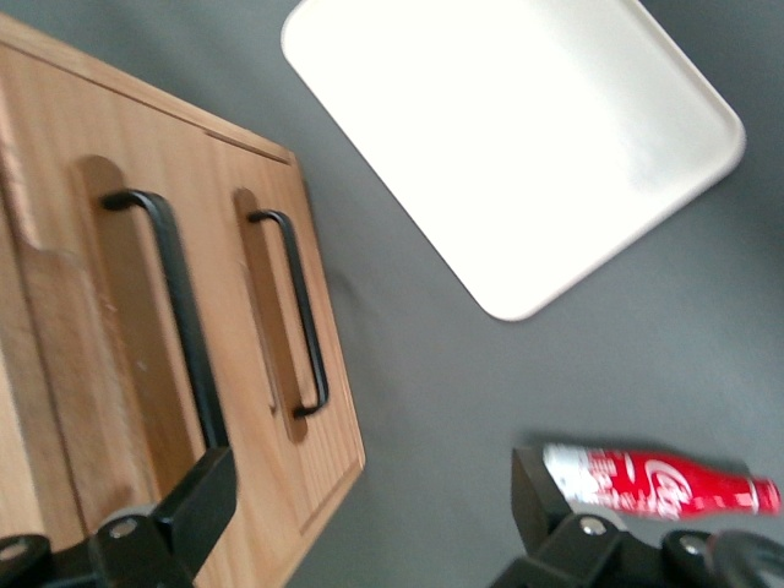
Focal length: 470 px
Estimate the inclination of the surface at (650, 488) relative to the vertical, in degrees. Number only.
66

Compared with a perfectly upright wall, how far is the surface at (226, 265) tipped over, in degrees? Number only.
1

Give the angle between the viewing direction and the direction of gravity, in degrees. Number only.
15

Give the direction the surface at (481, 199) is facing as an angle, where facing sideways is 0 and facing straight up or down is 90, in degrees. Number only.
90

